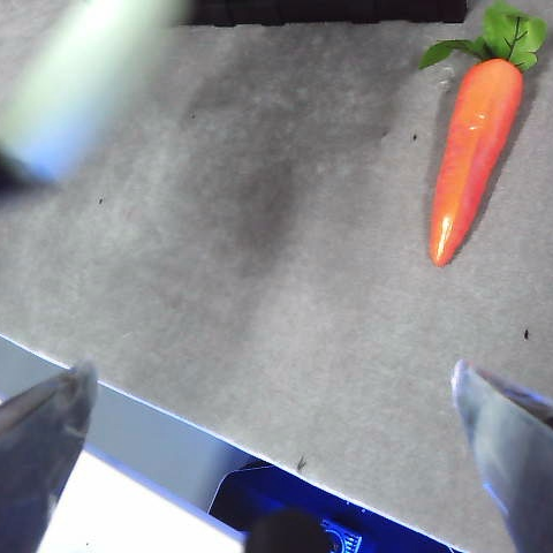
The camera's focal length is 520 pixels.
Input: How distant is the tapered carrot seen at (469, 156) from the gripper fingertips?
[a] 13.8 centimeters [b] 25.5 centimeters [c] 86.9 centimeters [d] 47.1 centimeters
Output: [b]
